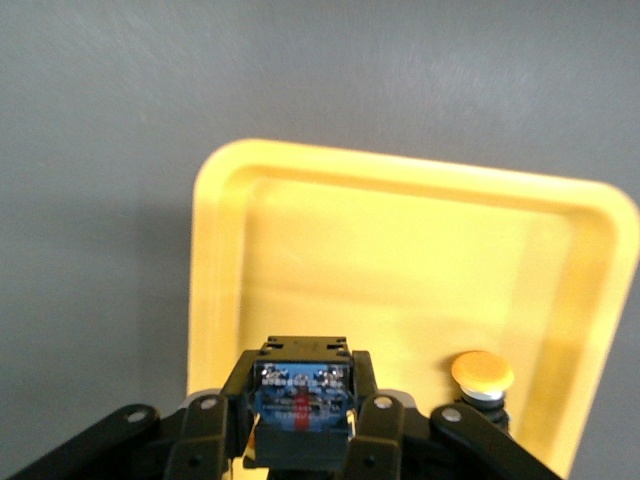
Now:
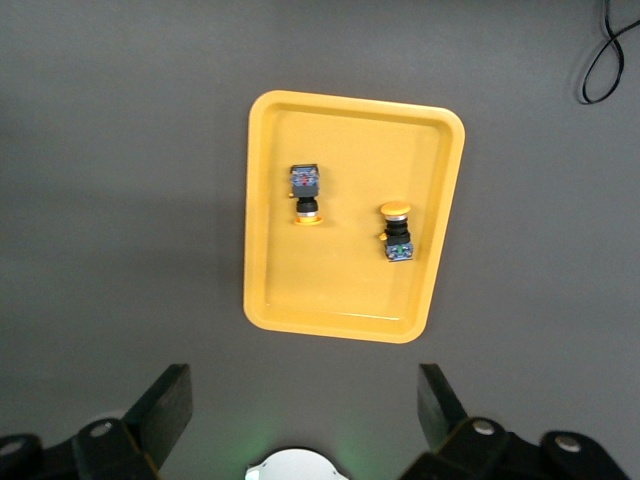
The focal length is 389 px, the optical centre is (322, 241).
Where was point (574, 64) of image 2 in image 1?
out of view
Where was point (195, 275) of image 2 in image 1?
hidden
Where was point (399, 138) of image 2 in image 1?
[492, 235]
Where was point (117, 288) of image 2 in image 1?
out of view
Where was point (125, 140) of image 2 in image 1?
out of view
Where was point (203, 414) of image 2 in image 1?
out of view
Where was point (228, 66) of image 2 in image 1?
[159, 91]
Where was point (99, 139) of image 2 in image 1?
out of view
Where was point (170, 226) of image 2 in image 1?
[54, 378]
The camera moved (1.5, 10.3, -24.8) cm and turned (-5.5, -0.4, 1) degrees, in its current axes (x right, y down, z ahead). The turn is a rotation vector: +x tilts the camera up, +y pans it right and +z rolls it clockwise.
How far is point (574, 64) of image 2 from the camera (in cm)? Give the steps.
Match in image 1: out of view, so can't triangulate
Depth ≈ 46.3 cm
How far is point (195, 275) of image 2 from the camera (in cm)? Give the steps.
Match in image 1: hidden, so can't triangulate
Depth ≈ 58.0 cm
